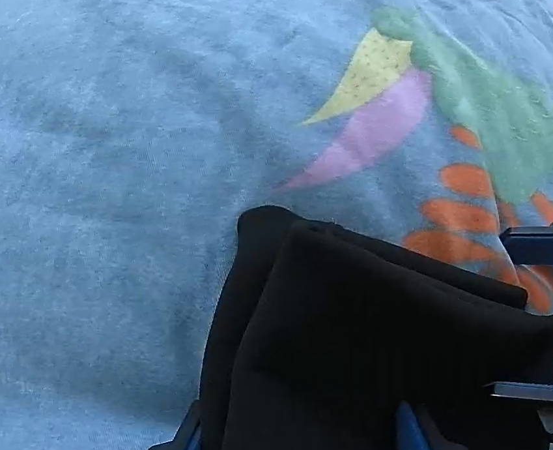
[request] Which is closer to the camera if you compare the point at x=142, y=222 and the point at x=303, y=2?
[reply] The point at x=142, y=222
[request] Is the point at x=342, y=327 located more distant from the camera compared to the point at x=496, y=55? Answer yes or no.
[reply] No
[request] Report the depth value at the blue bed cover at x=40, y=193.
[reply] 0.120m
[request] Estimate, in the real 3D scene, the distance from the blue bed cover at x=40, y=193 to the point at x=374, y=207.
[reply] 0.113m
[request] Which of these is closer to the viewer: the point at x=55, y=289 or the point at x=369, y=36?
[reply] The point at x=55, y=289
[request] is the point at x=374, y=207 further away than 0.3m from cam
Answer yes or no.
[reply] No
